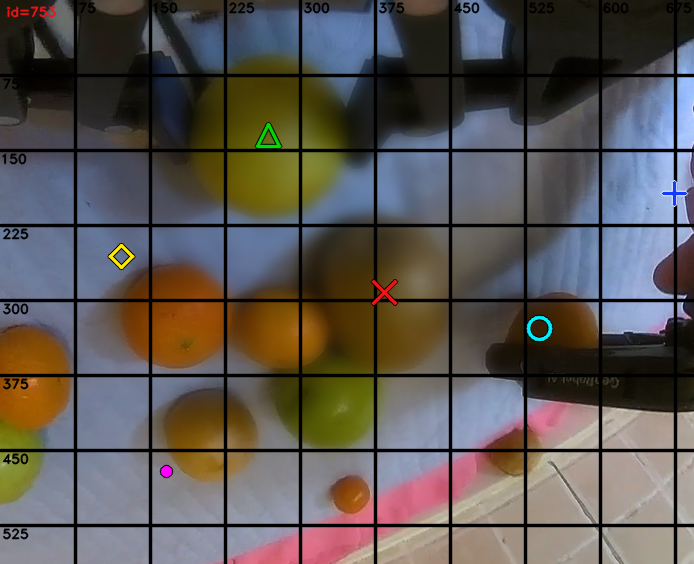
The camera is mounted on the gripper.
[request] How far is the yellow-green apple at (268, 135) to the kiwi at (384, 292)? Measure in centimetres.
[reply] 8.7cm
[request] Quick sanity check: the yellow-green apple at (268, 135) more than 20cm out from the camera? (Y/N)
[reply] N
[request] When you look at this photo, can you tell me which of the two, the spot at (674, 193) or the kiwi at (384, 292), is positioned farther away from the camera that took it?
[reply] The spot at (674, 193)
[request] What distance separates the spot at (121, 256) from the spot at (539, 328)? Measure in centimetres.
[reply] 19.3cm
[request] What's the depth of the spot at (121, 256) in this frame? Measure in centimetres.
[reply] 17.4cm
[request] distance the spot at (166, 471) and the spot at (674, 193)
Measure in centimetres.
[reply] 35.8cm
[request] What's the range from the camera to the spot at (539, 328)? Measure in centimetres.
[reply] 24.4cm
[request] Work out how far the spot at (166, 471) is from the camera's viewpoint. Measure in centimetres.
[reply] 24.9cm
